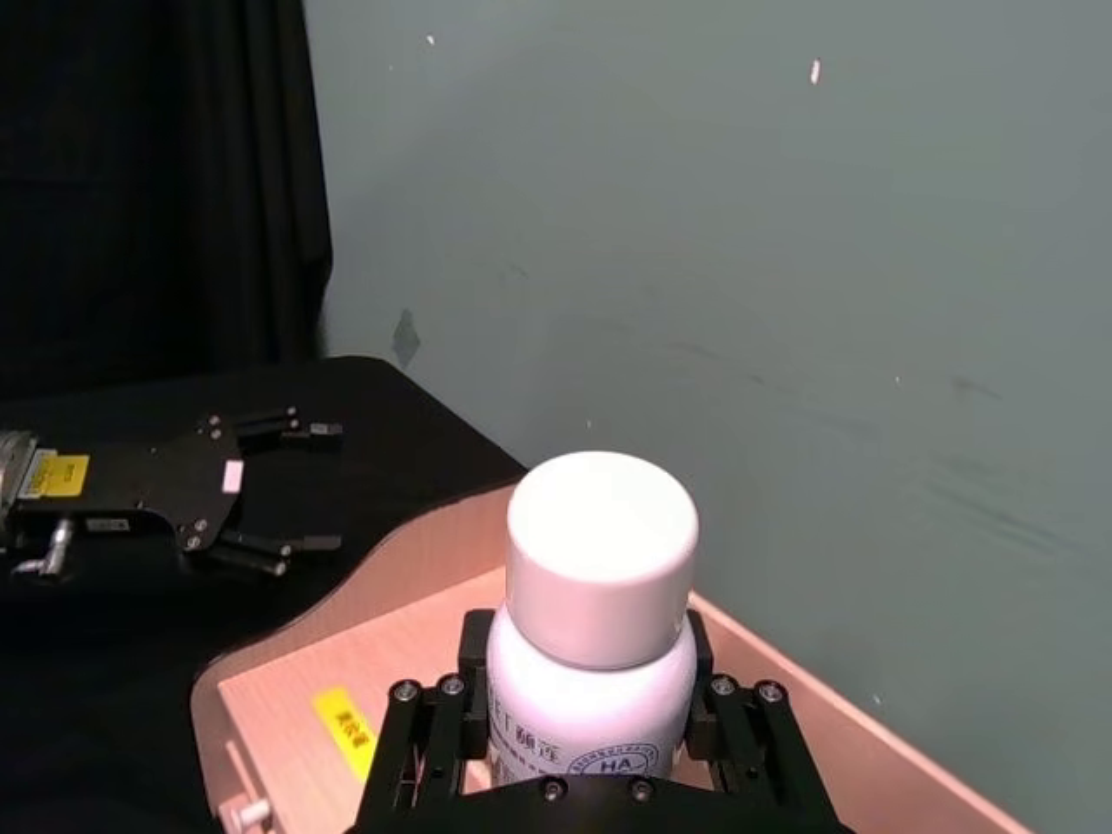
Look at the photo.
Operator: Would a 1 centimetre slot accommodate the white cap widthwise? (Y/N)
Robot: N
